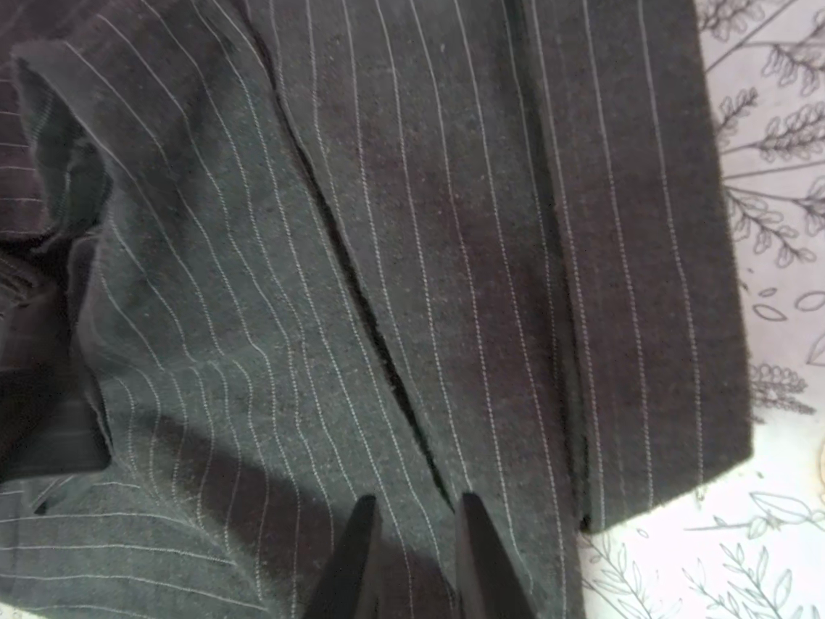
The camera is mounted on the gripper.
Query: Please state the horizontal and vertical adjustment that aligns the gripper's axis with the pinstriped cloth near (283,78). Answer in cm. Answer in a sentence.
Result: In the tool frame, pointing the fingers straight at the pinstriped cloth near (283,78) calls for a shift of 3.8 cm left and 6.4 cm up.
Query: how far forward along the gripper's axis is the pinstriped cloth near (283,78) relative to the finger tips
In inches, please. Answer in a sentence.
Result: The pinstriped cloth near (283,78) lies ahead of the gripper tips, along the gripper axis, by 3.5 in.
